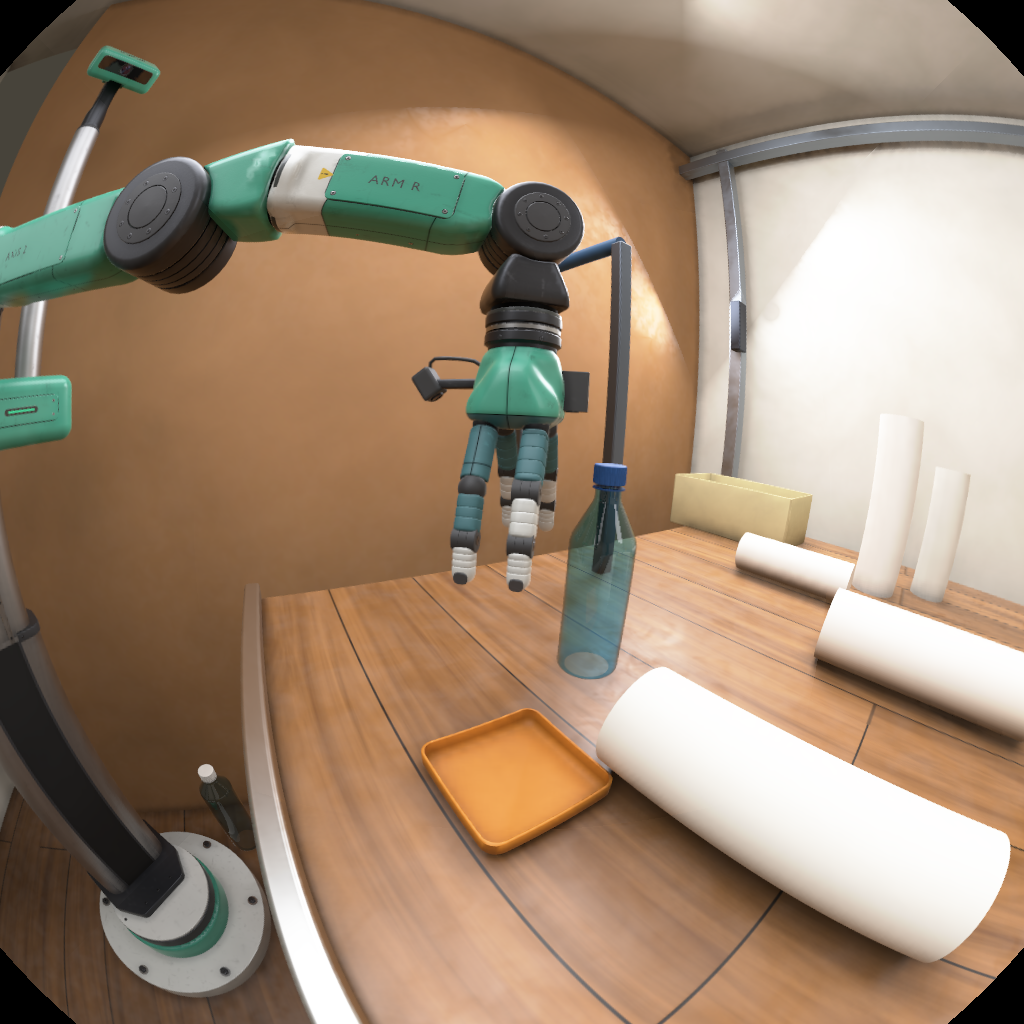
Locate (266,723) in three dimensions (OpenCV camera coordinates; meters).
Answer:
(-0.204, 0.176, 0.262)

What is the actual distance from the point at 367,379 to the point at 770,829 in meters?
0.915

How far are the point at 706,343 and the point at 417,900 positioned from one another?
5.667ft

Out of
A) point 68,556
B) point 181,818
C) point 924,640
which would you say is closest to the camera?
point 924,640

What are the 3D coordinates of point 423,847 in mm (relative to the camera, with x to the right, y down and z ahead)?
(-57, 218, 195)

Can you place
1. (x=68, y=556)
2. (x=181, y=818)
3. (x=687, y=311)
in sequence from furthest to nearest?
(x=687, y=311)
(x=181, y=818)
(x=68, y=556)

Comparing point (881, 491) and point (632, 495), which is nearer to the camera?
point (881, 491)

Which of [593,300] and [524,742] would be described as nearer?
[524,742]

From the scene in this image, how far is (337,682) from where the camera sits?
0.360 meters

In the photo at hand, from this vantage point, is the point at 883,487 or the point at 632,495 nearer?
the point at 883,487

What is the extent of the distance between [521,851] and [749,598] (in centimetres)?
56.8

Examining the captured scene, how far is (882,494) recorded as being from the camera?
21.92 inches

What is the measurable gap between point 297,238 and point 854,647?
1151 mm

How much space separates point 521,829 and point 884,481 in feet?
2.752

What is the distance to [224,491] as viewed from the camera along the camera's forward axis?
67.4 cm

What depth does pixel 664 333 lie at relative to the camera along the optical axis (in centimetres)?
127.9

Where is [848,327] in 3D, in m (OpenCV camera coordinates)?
(1.093, -0.599, 0.897)

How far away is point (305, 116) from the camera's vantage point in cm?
51.7

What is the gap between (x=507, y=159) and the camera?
813mm

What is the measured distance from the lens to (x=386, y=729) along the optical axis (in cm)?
30.6

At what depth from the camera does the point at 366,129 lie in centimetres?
60.5

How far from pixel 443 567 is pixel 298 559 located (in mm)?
360

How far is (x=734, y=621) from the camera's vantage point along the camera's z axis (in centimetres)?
52.1
